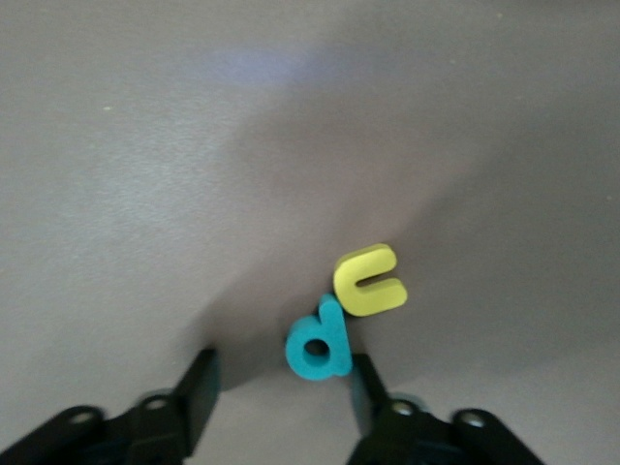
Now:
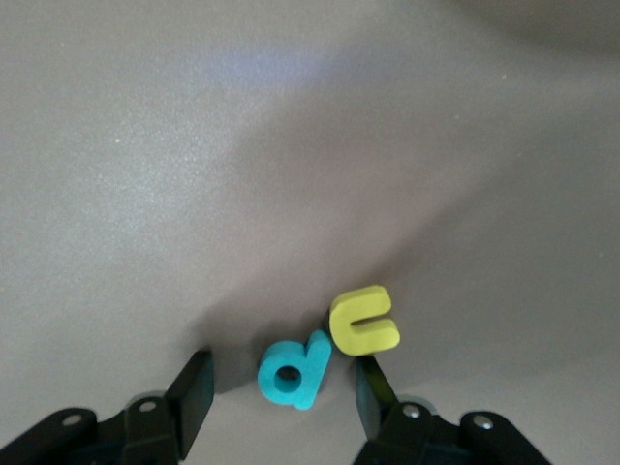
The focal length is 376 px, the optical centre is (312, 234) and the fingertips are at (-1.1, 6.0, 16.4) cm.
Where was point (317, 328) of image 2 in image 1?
[322, 293]
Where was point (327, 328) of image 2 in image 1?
[333, 290]
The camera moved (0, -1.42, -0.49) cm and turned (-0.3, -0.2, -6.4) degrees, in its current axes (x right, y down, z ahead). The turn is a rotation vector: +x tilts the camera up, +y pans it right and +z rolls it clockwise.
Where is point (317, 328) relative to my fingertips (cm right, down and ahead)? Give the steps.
Match in image 1: (322, 293)
Lens distortion: small
Without the rotation = (322, 293) rotated by (0.3, 0.2, 6.4) degrees = (317, 292)
Parallax in y = 292 - 328 = -36 px
Pixels from centre = 292 - 234 = 58 px
Depth = (focal length * move down - pixels from centre * move ahead) / parallax = (376 * (-1.42) - 58 * (-0.49)) / (-36) = (-533.92 - (-28.42)) / (-36) = -505.5 / (-36) = 14.0 cm
Right of the camera = (x - centre x) * depth / focal length = (317 - 312) * 14.0 / 376 = 0.2 cm
Down from the camera = (y - centre y) * depth / focal length = (328 - 234) * 14.0 / 376 = 3.5 cm
From the fingertips = (right, down, depth) - fingertips = (0.2, 3.5, 14.0) - (-1.1, 6.0, 16.4) = (1.3, -2.5, -2.4) cm
Between the fingers? no
